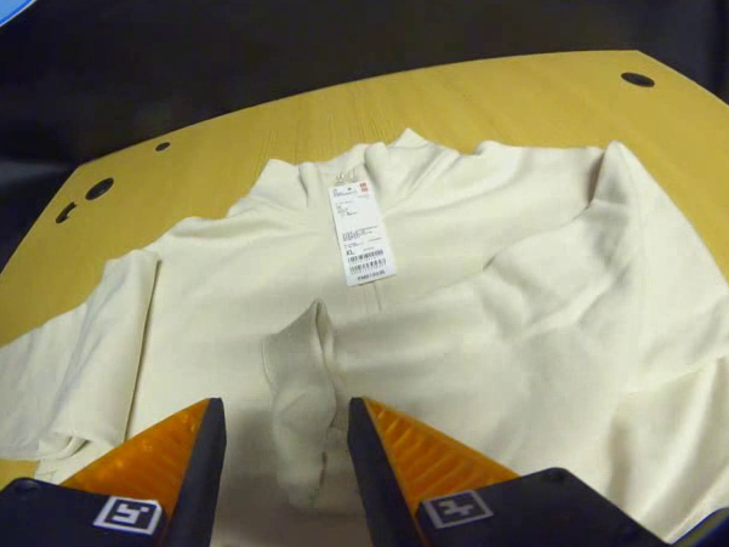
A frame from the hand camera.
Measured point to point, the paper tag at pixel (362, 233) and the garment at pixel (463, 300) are 108 millimetres apart.
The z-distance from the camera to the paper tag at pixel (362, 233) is 315 millimetres.
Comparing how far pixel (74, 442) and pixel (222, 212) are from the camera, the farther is pixel (222, 212).
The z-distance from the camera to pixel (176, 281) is 316 millimetres.
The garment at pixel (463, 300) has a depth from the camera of 254 millimetres.
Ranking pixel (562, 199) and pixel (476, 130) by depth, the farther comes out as pixel (476, 130).
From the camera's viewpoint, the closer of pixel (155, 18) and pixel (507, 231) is pixel (507, 231).
